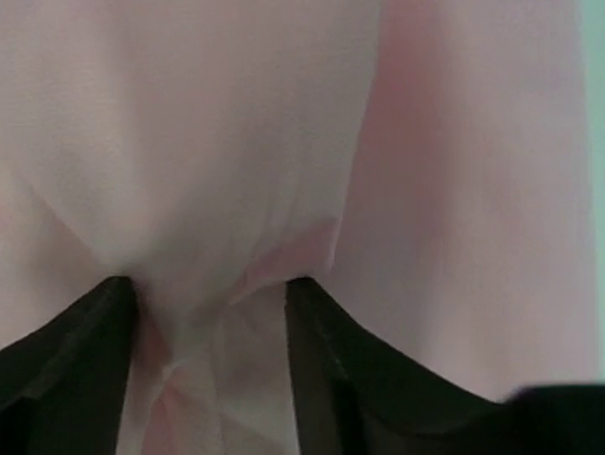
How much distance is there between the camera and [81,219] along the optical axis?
0.133 m

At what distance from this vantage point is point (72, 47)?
124 mm

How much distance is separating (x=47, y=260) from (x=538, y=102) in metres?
0.109

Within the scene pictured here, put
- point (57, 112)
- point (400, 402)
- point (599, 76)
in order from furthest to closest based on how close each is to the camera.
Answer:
point (599, 76), point (57, 112), point (400, 402)

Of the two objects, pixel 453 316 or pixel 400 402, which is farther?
pixel 453 316

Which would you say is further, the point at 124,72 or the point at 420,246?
the point at 420,246

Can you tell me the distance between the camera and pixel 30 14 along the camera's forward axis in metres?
0.120

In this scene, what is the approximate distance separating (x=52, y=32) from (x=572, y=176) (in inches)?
4.49

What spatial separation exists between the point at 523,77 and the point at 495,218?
3.1cm

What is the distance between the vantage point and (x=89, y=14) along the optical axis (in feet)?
0.403

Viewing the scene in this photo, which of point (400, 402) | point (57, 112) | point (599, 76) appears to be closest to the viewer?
point (400, 402)

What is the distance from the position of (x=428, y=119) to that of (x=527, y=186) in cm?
2.9

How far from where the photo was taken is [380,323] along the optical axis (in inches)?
6.04

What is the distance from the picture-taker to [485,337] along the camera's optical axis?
0.160 metres

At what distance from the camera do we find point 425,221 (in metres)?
0.147

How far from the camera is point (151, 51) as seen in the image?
12.7 cm

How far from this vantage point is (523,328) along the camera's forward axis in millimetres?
161

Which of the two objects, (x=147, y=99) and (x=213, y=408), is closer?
(x=147, y=99)

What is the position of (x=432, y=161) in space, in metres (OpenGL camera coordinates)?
(0.027, 0.014, -0.142)

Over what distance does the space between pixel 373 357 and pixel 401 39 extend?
0.216 ft

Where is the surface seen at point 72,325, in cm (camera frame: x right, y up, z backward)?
(-3.9, -1.7, -11.0)

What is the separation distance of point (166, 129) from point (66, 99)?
20mm

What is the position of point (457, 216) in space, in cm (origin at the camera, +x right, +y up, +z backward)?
(3.3, 0.2, -14.9)
